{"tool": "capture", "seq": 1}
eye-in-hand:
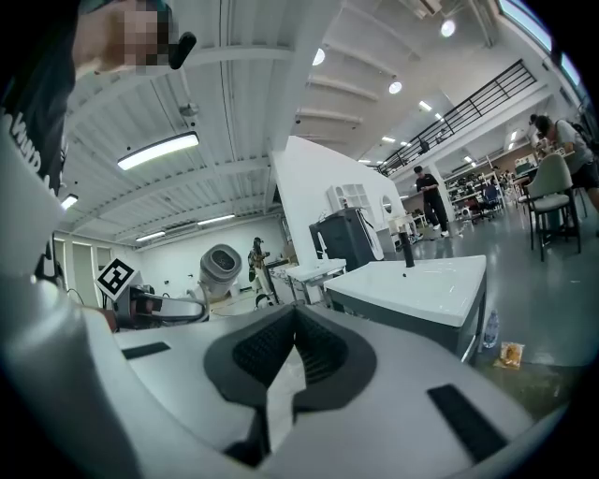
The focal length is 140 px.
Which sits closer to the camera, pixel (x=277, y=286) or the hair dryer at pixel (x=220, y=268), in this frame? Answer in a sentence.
Comparing pixel (x=277, y=286) with the hair dryer at pixel (x=220, y=268), the nearer to the camera is the hair dryer at pixel (x=220, y=268).

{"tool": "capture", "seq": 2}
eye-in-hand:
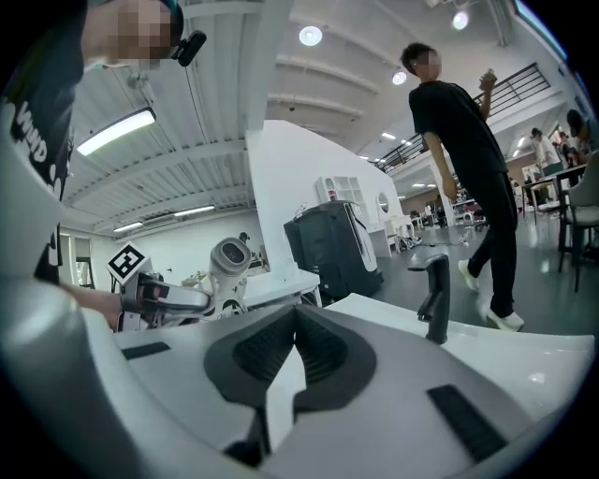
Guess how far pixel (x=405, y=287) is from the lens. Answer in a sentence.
In camera coordinates, pixel (x=405, y=287) has a depth of 1.2m.

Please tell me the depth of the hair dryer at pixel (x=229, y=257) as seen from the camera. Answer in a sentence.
Relative to the camera, the hair dryer at pixel (x=229, y=257) sits at a depth of 0.2m.

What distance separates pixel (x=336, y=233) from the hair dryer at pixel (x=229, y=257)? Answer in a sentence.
Measured point to point, pixel (x=336, y=233) and the hair dryer at pixel (x=229, y=257) are 1.2m apart.

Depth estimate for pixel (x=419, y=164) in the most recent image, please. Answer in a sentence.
In camera coordinates, pixel (x=419, y=164) in the most recent image has a depth of 4.2m.

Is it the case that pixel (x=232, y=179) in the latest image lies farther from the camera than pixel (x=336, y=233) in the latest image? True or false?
True

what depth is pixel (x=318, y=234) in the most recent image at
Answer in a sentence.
The picture puts pixel (x=318, y=234) in the most recent image at a depth of 1.4m.

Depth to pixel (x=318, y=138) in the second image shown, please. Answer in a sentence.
The distance from the camera to pixel (x=318, y=138) in the second image shown comes out to 3.2m.

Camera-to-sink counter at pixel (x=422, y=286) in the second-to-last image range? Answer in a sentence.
The sink counter at pixel (x=422, y=286) in the second-to-last image is at a depth of 0.4m.

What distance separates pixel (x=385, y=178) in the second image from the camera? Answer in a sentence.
Along the camera's viewing axis, pixel (x=385, y=178) in the second image is 3.8m out.

